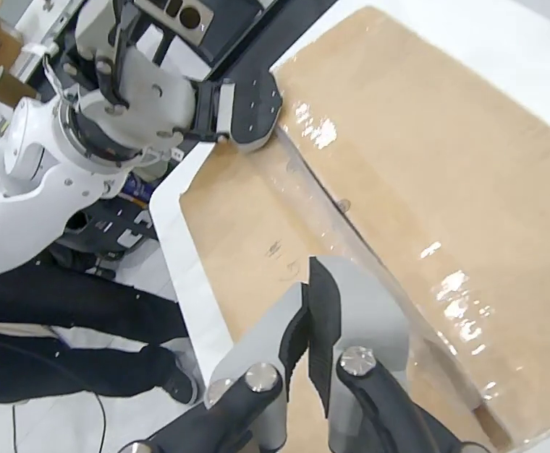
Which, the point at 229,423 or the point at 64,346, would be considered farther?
the point at 64,346

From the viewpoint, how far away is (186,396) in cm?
118.3

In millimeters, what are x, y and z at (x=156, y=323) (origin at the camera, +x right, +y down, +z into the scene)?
(-354, 299, 1074)

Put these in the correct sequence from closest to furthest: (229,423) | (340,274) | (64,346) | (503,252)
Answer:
(229,423) < (340,274) < (503,252) < (64,346)

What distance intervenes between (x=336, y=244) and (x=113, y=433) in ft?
5.116

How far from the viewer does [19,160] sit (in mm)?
352

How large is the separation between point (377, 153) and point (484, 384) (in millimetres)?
149

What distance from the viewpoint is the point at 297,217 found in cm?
25.2

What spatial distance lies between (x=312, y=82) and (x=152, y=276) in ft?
4.685

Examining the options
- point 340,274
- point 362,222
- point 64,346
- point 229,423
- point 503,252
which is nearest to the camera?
point 229,423

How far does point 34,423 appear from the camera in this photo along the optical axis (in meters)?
1.667

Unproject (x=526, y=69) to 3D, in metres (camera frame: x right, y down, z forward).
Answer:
(0.273, -0.173, 0.358)

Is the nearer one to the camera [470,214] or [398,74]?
[470,214]

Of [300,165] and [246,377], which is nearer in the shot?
[246,377]

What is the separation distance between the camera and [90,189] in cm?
37.5

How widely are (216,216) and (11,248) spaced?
23.6cm

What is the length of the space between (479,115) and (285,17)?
880 millimetres

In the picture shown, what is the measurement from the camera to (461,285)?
0.166 meters

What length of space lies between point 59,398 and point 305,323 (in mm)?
1969

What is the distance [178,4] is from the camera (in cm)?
31.4

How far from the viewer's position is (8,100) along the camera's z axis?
34.17 inches

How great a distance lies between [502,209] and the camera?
6.78 inches

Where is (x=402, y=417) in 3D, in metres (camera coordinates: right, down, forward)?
(0.025, 0.039, 0.065)
